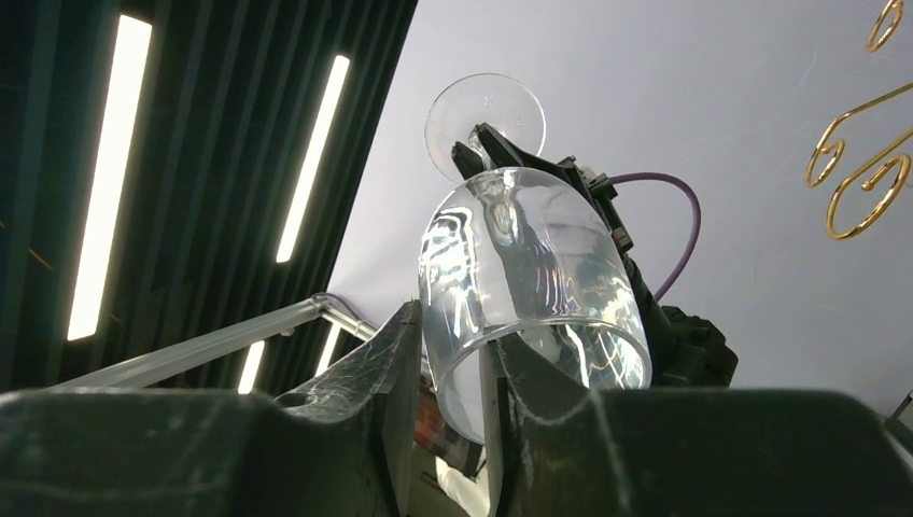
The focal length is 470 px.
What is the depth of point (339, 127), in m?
2.59
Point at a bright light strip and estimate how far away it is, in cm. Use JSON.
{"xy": [340, 65], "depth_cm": 233.1}
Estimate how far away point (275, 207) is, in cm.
247.6
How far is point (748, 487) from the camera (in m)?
0.03
